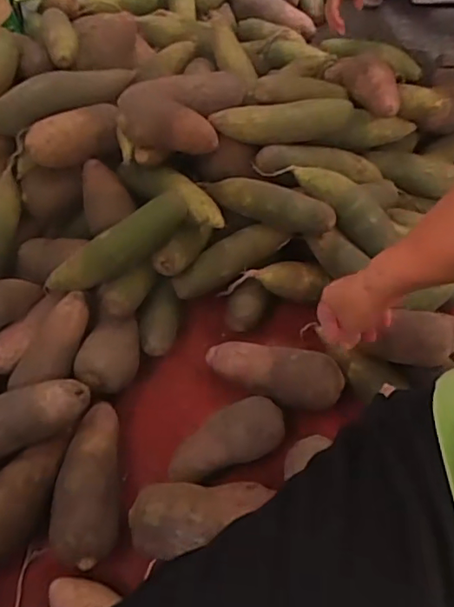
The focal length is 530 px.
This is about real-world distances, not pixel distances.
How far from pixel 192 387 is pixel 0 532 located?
0.289 m

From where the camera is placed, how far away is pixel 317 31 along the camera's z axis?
114.1 cm

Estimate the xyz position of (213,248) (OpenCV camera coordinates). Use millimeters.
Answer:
(-18, -77, 737)

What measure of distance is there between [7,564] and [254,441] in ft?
1.020

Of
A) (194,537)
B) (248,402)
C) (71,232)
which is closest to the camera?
(194,537)

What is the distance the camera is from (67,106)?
78.9cm

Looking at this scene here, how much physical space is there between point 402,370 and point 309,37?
0.818 meters

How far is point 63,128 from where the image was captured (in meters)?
0.730

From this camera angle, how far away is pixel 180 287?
0.735 m

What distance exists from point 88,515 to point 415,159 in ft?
2.227

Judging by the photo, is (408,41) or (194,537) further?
(408,41)

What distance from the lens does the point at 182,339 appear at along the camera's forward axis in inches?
29.99

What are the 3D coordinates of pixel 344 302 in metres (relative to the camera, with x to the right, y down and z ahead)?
(0.121, -0.001, 0.548)

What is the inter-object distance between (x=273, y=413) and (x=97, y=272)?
28.8cm

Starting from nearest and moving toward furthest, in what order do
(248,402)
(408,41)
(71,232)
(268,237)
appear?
(248,402), (268,237), (71,232), (408,41)

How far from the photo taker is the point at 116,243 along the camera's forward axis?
0.677 m

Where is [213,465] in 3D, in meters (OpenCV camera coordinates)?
(-0.016, 0.193, 0.638)

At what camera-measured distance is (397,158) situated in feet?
2.689

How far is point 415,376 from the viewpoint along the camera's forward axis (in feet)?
2.263

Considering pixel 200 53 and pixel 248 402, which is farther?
pixel 200 53

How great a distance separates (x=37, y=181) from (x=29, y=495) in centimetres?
43.2

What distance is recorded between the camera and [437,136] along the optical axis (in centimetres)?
95.7
